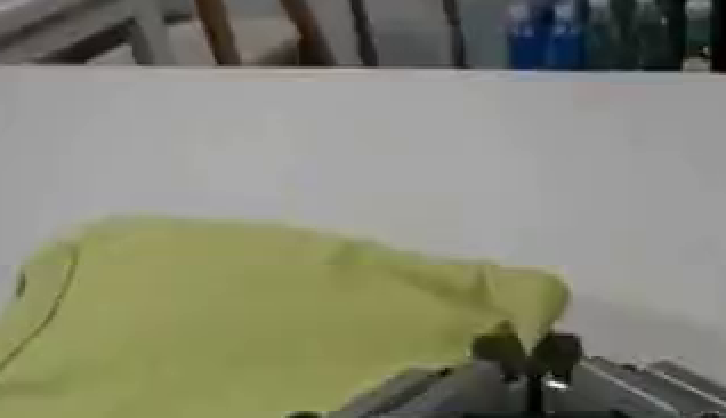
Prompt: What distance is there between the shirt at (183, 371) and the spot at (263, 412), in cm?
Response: 4.5 cm

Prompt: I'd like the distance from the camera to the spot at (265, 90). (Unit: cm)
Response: 52.9 cm

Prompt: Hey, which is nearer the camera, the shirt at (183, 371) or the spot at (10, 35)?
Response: The shirt at (183, 371)

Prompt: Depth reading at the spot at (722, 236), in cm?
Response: 27.9 cm

